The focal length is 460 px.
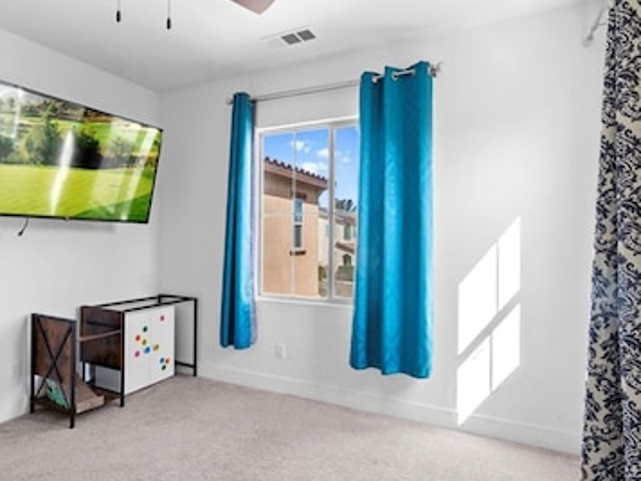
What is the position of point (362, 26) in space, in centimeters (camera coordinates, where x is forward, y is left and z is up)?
(287, -26, 137)

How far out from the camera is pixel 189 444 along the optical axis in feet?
8.67

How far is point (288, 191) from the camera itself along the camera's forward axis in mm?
3625

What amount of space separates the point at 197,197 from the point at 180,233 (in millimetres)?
362

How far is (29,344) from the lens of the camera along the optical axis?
3031mm

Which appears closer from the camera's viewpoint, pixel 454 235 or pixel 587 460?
pixel 587 460

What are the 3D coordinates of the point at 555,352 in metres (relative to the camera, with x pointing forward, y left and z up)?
(2.76, -1.35, -0.64)

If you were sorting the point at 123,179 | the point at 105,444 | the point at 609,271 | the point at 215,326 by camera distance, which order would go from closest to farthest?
the point at 609,271
the point at 105,444
the point at 123,179
the point at 215,326

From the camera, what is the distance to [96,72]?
11.4 ft

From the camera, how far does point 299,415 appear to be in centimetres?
312

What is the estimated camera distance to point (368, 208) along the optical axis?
9.99 ft

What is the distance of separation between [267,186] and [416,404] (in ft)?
6.39

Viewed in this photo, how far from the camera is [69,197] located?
9.53ft

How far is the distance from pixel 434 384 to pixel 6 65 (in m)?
3.50

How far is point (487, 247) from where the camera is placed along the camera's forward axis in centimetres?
292

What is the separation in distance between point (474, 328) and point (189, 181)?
2574 mm

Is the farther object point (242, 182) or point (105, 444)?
point (242, 182)

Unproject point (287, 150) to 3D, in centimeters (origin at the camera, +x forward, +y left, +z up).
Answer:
(363, 28, 73)

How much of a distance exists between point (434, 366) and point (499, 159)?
4.54ft

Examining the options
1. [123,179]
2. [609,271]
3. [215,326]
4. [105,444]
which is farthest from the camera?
[215,326]

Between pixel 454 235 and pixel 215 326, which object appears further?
pixel 215 326

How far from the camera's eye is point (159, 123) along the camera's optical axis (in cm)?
407

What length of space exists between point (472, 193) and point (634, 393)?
167 centimetres
